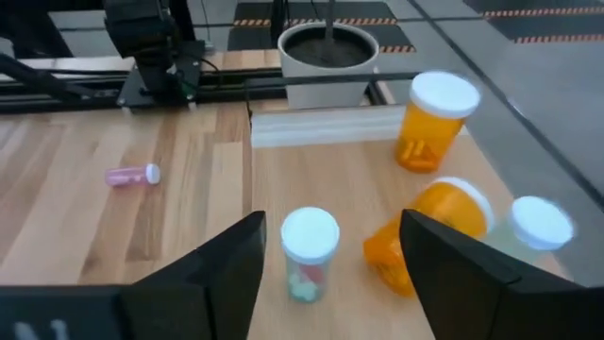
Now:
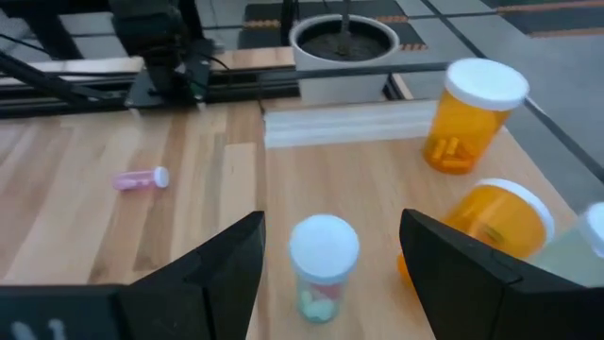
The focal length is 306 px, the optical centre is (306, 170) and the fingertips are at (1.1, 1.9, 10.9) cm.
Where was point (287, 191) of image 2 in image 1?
[272, 187]
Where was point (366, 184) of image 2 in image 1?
[343, 181]
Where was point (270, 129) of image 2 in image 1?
[256, 131]
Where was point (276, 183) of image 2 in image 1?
[262, 180]
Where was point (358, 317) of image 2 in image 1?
[335, 297]
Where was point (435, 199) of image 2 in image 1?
[402, 195]
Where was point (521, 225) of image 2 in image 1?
[467, 216]
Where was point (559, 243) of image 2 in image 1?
[495, 231]
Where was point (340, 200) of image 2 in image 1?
[319, 195]
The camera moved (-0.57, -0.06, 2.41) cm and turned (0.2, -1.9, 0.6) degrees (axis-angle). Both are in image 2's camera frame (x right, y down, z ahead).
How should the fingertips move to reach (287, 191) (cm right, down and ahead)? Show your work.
In image 1: (272, 187)
Lens distortion: small
Without the rotation = (272, 187) rotated by (-0.2, 1.9, -0.6) degrees = (282, 188)
Parallax in x = 282 - 287 = -5 px, too small to triangulate
Depth ≈ 20.6 cm
Right of the camera = (x - centre x) × depth / focal length = (287 - 306) × 20.6 / 306 = -1.3 cm
Down from the camera = (y - centre y) × depth / focal length = (191 - 170) × 20.6 / 306 = 1.4 cm
From the fingertips = (right, down, depth) - fingertips = (-1.3, 1.4, 20.6) - (1.1, 1.9, 10.9) = (-2.4, -0.5, 9.7) cm
Would closing now pinch that exact spot? no
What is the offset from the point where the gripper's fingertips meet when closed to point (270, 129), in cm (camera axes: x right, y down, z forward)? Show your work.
In image 1: (256, 131)
Lens distortion: small
Without the rotation = (256, 131) rotated by (-0.2, 1.9, -0.6) degrees = (266, 133)
Parallax in x = 266 - 270 = -4 px, too small to triangulate
Depth ≈ 24.6 cm
Right of the camera = (x - centre x) × depth / focal length = (270 - 306) × 24.6 / 306 = -2.9 cm
Down from the camera = (y - centre y) × depth / focal length = (129 - 170) × 24.6 / 306 = -3.3 cm
From the fingertips = (right, down, depth) - fingertips = (-2.9, -3.3, 24.6) - (1.1, 1.9, 10.9) = (-4.0, -5.2, 13.7) cm
Would closing now pinch that exact spot? no
